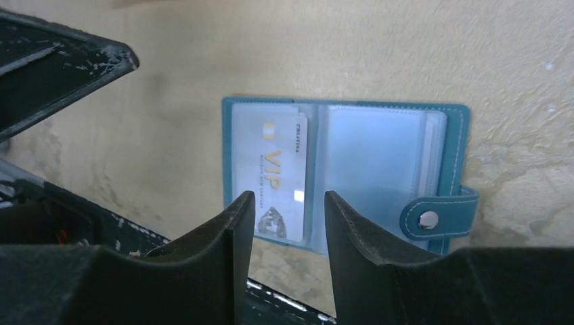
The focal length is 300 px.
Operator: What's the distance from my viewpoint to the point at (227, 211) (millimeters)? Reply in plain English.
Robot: Looking through the camera, the point at (227, 211) is about 113 mm away.
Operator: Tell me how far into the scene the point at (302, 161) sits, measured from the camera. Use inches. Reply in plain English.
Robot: Relative to the camera, the point at (302, 161) sits at a depth of 7.5 in.
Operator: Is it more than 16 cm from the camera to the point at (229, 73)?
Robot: yep
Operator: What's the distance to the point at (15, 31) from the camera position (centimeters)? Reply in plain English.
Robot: The point at (15, 31) sits 13.1 cm from the camera.
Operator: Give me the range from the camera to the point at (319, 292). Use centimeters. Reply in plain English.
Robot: Measured from the camera, the point at (319, 292) is 21.0 cm away.
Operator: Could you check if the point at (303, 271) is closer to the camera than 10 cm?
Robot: nope
